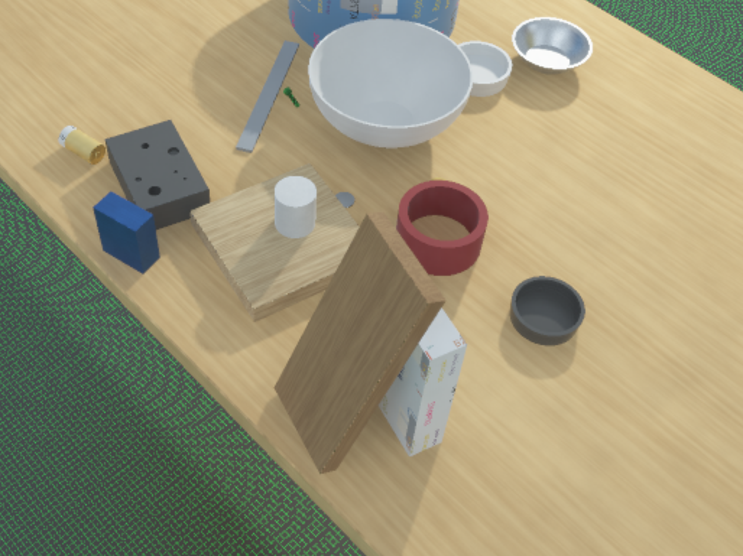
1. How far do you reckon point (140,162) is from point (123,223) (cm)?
12.1 cm
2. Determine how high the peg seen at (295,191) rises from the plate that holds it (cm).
5.0 cm
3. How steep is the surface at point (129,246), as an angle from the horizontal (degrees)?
90 degrees
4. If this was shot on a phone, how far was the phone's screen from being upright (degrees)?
53 degrees
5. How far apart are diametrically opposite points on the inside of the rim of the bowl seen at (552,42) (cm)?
9.5 cm
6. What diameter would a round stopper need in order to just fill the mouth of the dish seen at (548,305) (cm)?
6.6 cm
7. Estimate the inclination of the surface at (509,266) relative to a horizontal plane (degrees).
0 degrees
